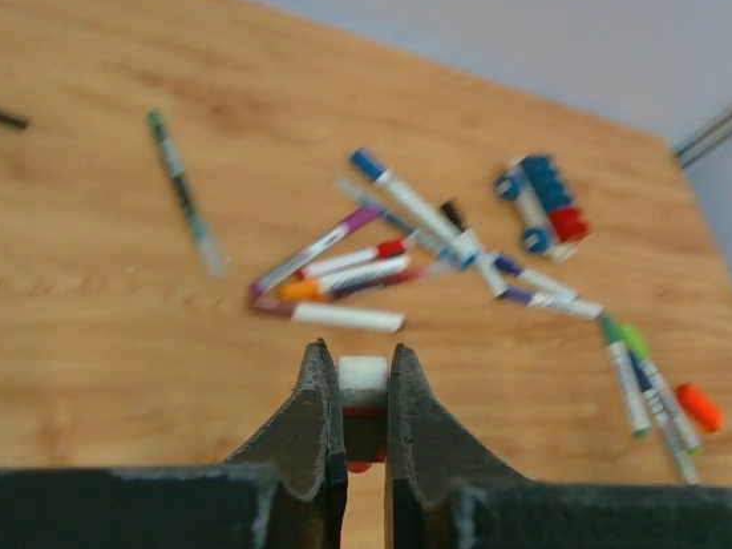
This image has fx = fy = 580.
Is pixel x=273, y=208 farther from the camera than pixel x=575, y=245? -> No.
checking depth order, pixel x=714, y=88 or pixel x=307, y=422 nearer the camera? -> Pixel x=307, y=422.
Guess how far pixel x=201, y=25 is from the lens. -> 51.5 cm.
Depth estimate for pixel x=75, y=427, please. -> 31.6 cm.
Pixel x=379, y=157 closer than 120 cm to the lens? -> Yes.
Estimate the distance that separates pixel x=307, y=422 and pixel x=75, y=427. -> 27.6 cm.
